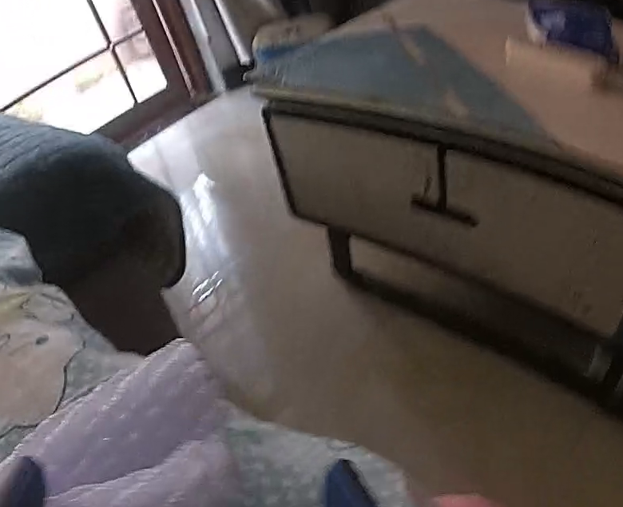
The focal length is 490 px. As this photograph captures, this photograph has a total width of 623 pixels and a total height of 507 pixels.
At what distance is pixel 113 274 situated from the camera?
0.71 meters

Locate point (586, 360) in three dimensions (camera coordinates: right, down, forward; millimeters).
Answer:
(461, 143, 699)

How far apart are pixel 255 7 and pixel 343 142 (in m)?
1.26

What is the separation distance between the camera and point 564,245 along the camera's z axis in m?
0.57

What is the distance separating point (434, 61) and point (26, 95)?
1.41m

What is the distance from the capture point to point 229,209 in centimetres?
131.9

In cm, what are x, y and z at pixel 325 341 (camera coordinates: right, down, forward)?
(2.8, 16.3, 91.9)

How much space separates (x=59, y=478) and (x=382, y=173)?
0.65m

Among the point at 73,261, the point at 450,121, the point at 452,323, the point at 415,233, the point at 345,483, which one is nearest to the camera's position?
the point at 345,483

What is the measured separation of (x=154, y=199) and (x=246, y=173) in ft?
2.43

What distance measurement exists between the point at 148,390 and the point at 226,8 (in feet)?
5.96

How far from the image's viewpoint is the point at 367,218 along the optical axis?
79.2 cm

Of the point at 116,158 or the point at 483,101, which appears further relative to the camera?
the point at 116,158

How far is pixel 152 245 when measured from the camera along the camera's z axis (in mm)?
745

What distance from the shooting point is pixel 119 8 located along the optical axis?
1619 mm

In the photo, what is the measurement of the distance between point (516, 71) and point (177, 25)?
1485mm

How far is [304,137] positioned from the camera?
0.75 m

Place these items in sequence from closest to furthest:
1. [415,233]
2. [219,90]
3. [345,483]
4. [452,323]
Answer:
[345,483]
[415,233]
[452,323]
[219,90]

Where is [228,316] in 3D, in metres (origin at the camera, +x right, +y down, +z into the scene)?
(-0.172, 0.130, 1.003)

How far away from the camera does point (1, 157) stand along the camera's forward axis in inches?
25.27

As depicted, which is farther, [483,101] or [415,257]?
[415,257]

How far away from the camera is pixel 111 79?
5.597 ft

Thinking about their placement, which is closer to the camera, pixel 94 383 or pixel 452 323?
pixel 94 383
